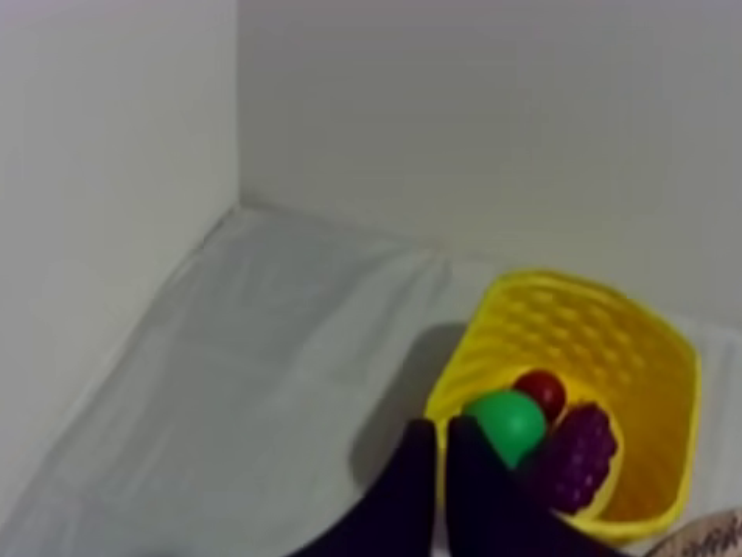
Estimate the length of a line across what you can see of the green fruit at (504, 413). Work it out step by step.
True span: about 5.8 cm
Edges: (487, 392), (533, 449)
Span in pixels = sqrt((533 - 487)^2 + (449 - 392)^2) = 73 px
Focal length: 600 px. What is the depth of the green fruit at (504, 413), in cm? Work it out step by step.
Depth = focal length * true span / span in pixels = 600 * 5.8 / 73 = 47.7 cm
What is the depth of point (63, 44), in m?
0.35
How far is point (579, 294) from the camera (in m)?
0.52
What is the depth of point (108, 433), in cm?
46.9
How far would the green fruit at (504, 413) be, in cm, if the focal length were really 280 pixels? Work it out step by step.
Depth = focal length * true span / span in pixels = 280 * 5.8 / 73 = 22.2 cm
